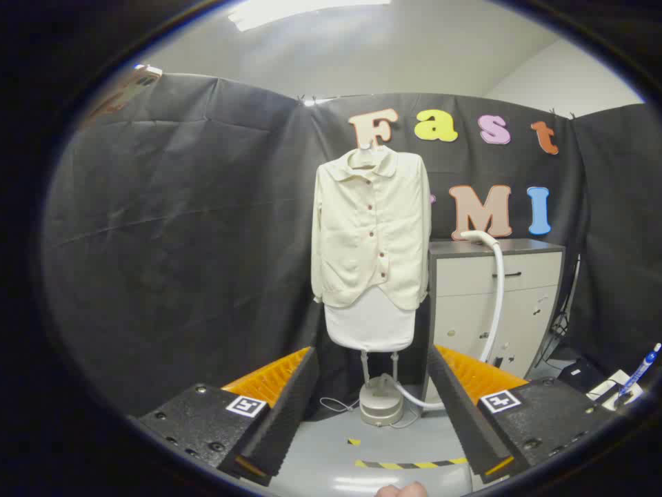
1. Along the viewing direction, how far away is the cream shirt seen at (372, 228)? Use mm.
Roughly 753 mm.
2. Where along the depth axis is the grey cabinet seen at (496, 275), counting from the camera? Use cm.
Roughly 59.1 cm.
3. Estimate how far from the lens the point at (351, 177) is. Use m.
Roughly 0.761 m.
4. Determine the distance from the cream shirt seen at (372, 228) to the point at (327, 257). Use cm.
Roughly 19.7 cm.
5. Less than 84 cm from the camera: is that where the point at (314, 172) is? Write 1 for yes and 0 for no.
0
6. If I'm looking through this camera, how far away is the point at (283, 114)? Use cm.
Roughly 91.7 cm.
